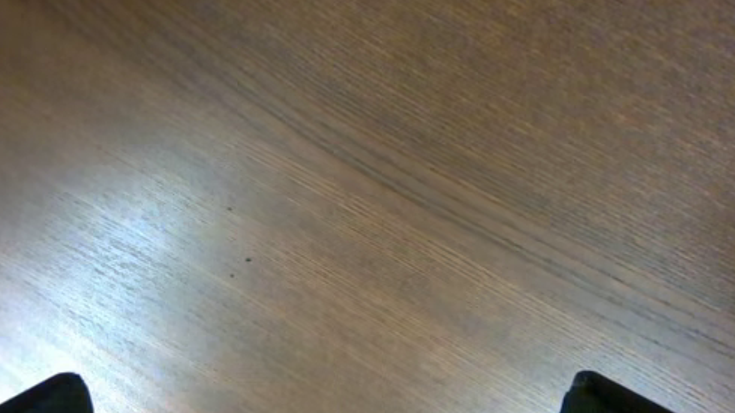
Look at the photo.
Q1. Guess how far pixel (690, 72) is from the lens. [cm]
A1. Roughly 21.4 cm.

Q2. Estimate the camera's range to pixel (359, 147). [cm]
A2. Roughly 25.6 cm.

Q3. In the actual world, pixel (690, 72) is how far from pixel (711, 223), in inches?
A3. Roughly 2.7 in.

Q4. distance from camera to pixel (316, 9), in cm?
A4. Roughly 24.0 cm.

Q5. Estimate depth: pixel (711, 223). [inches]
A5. Roughly 9.0 in.

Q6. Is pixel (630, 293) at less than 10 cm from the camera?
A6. No.

